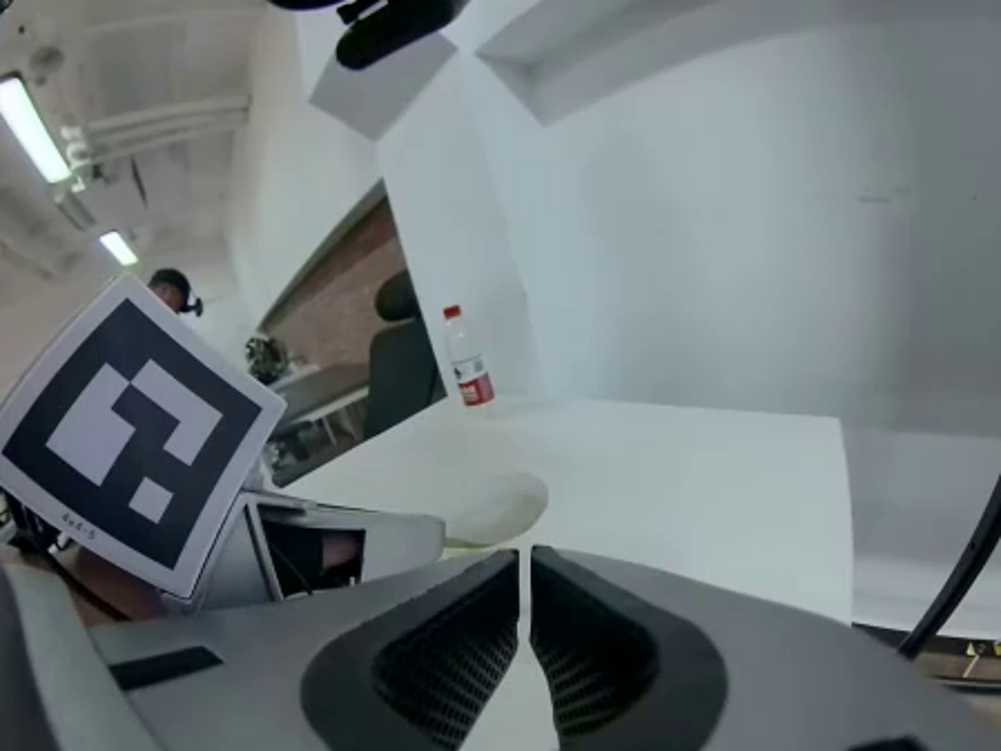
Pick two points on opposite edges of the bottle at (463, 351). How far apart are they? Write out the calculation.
Real span ≈ 18.5 cm
Edges: (448, 306), (481, 403)
Apparent span = √((481 − 448)² + (403 − 306)²) = 102 px
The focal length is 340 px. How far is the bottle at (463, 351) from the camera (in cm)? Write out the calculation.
Depth = focal length × real span ÷ apparent span = 340 × 18.5 ÷ 102 = 61.7 cm
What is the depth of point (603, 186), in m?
0.598
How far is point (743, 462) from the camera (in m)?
0.330
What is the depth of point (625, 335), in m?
0.701
